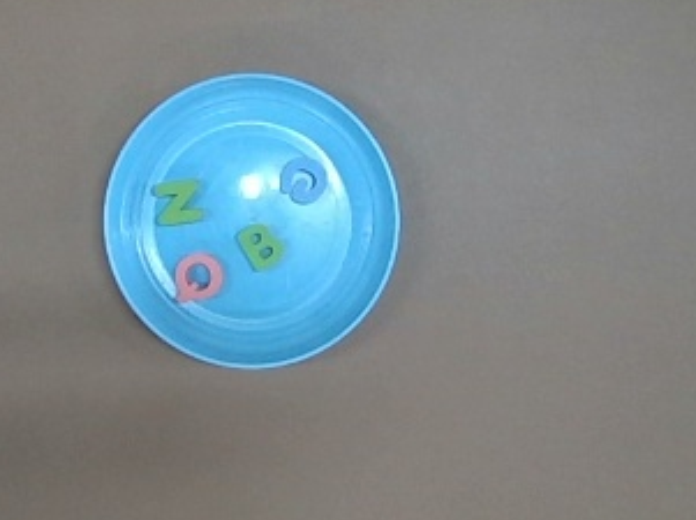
Before the grasp: does the blue plate located at 253,331 fit within a 160 mm grip aperture?
[A] No
[B] Yes
Answer:
A
how far away is the blue plate located at 253,331 from the camera in this shot
[A] 616 mm
[B] 297 mm
[C] 1276 mm
[D] 2645 mm
Answer:
A
